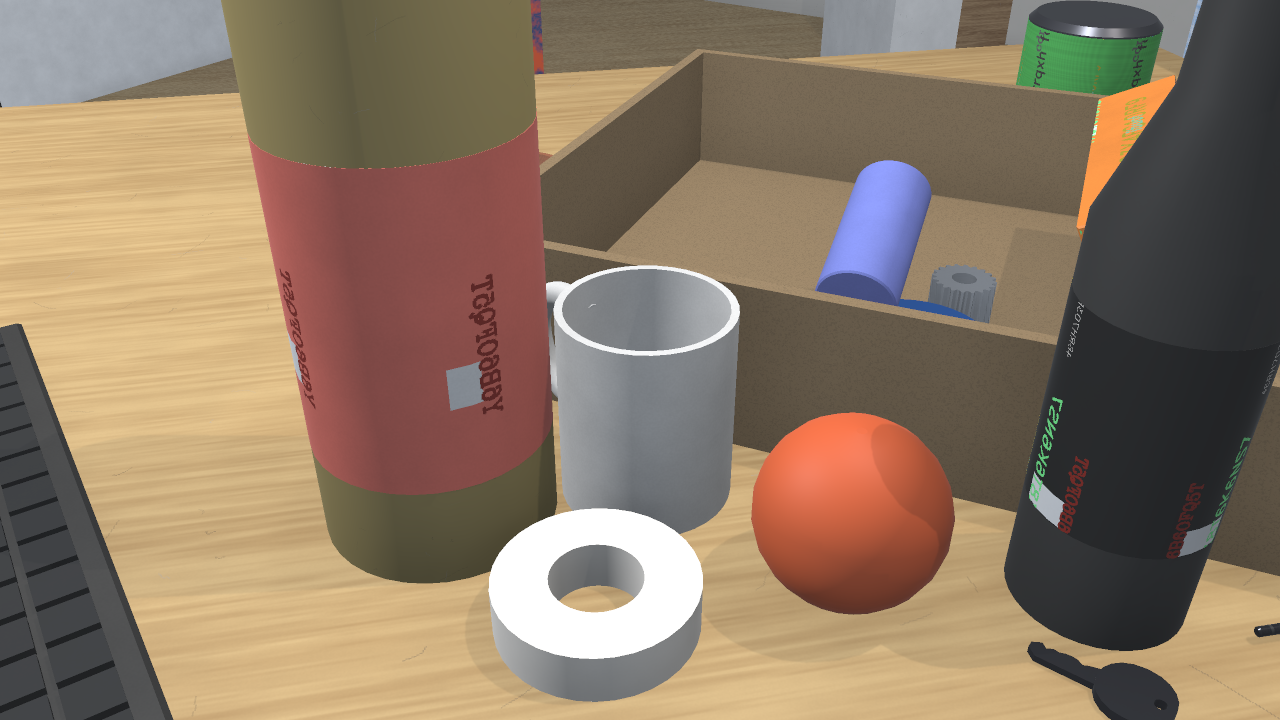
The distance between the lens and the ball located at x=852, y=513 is 32.5 cm.
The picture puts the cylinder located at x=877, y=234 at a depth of 47.1 cm.
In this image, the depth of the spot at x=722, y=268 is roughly 57.9 cm.
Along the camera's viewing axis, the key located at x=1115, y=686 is 33.2 cm out.
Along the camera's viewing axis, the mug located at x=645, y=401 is 36.4 cm out.
